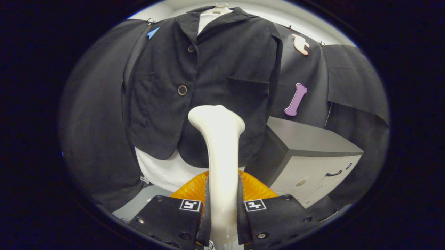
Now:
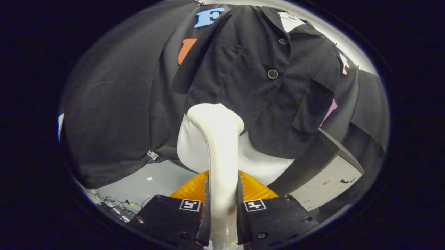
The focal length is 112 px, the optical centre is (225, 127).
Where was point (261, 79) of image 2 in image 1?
[174, 99]
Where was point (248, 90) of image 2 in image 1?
[165, 114]
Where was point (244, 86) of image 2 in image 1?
[161, 112]
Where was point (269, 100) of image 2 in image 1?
[183, 118]
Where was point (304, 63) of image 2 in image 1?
[217, 62]
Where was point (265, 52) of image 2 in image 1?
[173, 70]
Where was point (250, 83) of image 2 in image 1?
[164, 107]
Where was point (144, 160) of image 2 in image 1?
[140, 185]
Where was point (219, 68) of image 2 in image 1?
[142, 101]
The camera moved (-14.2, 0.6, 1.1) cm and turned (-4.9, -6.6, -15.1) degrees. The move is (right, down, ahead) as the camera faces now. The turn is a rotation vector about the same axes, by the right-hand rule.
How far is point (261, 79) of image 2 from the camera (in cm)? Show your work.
In image 1: (174, 99)
Lens distortion: too large to triangulate
Depth ≈ 20.8 cm
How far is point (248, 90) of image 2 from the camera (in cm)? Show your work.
In image 1: (165, 114)
Lens distortion: too large to triangulate
Depth ≈ 22.0 cm
